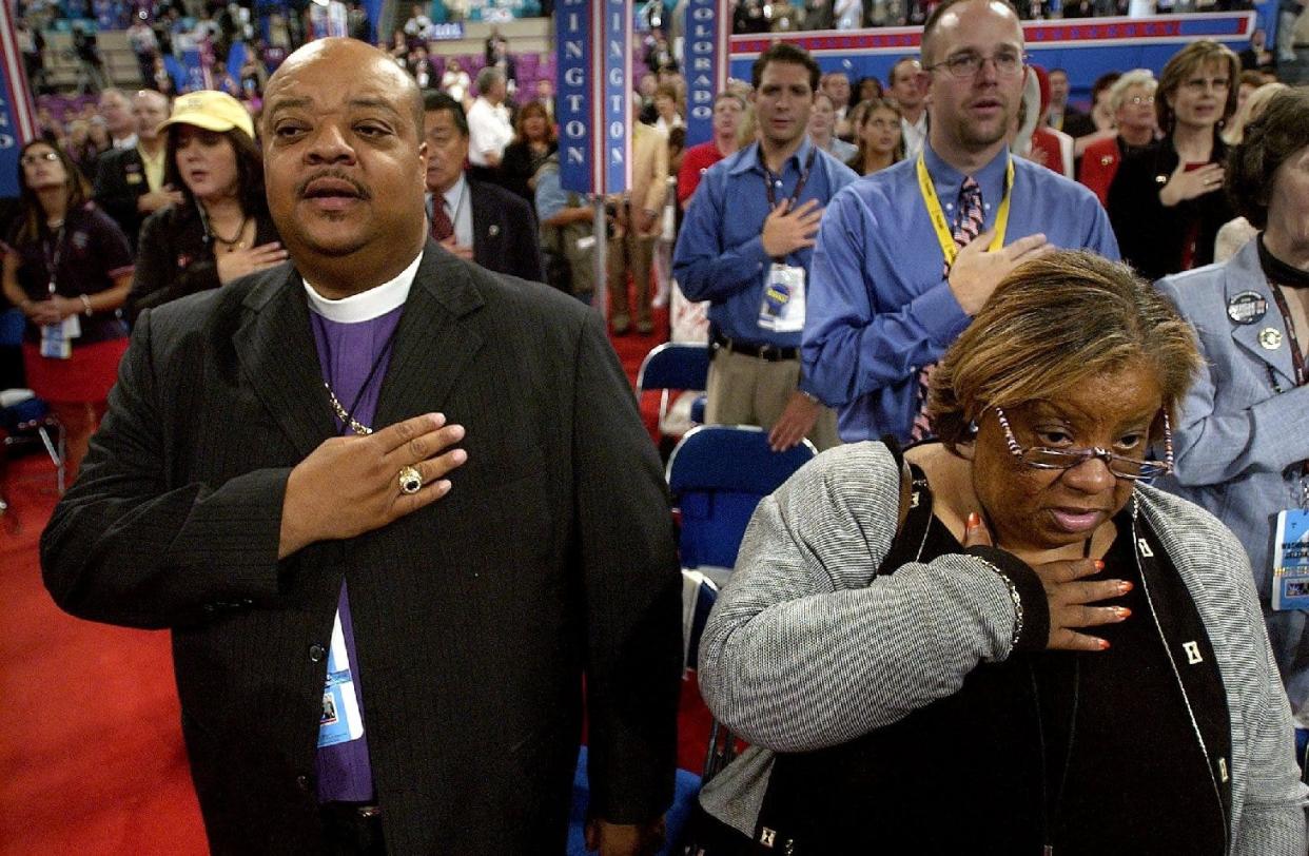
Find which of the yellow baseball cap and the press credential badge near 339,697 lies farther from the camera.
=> yellow baseball cap
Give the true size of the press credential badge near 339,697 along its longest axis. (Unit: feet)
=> 0.5
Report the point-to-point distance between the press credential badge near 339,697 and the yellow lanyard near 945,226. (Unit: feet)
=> 3.7
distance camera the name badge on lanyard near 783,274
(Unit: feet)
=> 9.1
